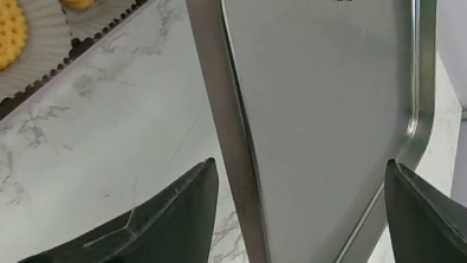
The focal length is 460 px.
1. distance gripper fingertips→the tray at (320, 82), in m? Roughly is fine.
0.04 m
